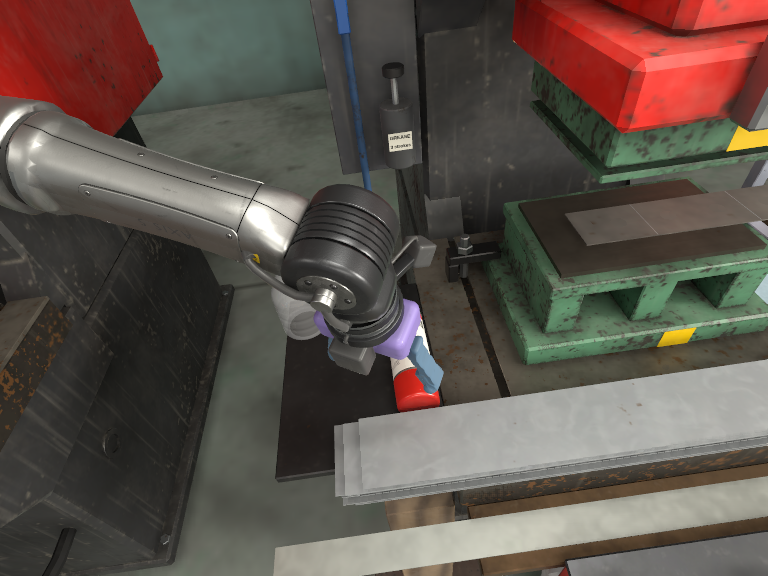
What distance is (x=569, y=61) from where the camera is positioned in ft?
1.530

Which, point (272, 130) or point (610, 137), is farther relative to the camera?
point (272, 130)

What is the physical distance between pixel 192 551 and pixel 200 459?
30.5 cm

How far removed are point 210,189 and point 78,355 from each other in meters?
1.059

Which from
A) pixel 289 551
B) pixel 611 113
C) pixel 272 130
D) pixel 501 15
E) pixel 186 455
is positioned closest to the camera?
pixel 611 113

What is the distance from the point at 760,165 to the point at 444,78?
34.04 inches

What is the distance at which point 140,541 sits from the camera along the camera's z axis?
4.047ft

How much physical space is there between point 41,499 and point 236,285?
140.6 cm

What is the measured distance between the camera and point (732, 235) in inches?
25.04

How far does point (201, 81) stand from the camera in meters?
4.082

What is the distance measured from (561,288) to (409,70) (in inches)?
19.38

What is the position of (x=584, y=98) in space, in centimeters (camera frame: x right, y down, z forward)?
(21.0, -19.9, 44.7)

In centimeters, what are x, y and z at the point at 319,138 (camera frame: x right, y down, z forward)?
(-51.8, -120.0, 341.9)

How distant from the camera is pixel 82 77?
102.2 cm

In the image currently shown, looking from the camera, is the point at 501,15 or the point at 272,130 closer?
the point at 501,15

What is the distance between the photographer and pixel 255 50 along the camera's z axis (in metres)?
3.947

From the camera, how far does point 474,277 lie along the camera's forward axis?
0.859 meters

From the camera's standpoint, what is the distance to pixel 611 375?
66.9 centimetres

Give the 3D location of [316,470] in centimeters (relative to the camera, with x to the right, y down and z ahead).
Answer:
(-9.7, 26.1, 61.0)

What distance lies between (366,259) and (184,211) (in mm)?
120

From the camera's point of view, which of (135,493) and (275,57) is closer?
(135,493)

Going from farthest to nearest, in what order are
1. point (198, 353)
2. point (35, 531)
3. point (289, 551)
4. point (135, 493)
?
point (198, 353), point (135, 493), point (35, 531), point (289, 551)

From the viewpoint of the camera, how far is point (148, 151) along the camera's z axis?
28.4cm
